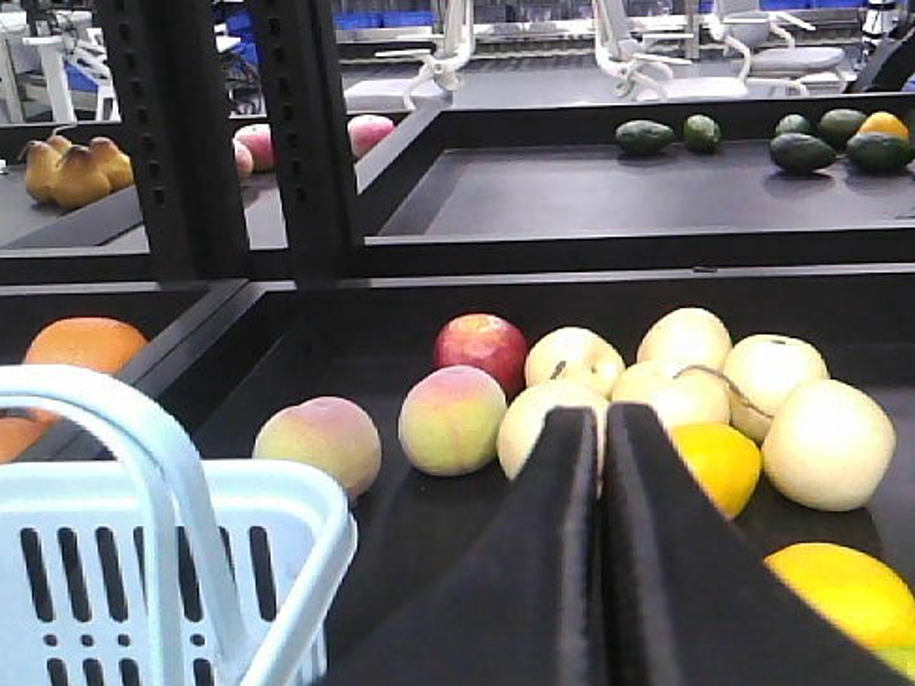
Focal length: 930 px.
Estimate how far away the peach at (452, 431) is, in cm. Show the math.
Real span ~ 7.4 cm
Edges: (452, 367), (452, 474)
Apparent span = 474 - 367 = 107 px
Depth = focal length * real span / apparent span = 930 * 7.4 / 107 = 64.3 cm
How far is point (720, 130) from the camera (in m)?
1.567
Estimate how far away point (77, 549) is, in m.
0.397
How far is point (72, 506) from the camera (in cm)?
39.2
